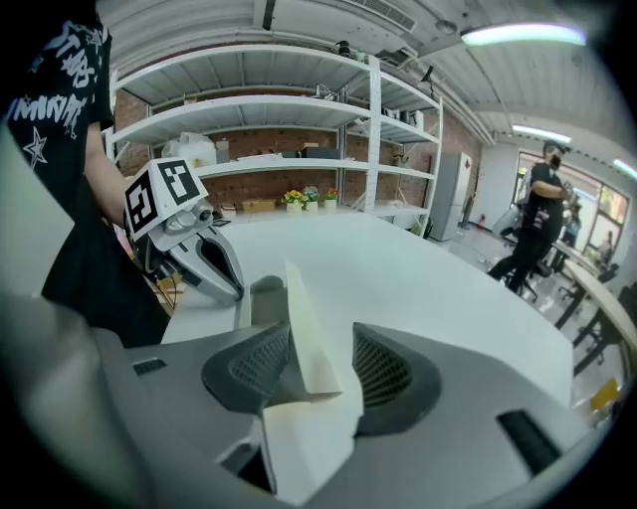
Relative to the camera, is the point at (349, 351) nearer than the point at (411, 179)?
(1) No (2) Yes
2
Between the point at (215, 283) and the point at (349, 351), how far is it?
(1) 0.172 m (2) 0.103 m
1
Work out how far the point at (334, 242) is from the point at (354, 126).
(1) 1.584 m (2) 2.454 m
1
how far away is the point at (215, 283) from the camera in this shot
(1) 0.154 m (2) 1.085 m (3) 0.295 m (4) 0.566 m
1
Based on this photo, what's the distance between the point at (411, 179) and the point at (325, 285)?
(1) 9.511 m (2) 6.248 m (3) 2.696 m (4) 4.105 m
3
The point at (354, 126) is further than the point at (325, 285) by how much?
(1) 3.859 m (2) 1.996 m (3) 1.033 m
3
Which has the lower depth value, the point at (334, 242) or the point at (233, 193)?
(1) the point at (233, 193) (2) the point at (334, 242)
2
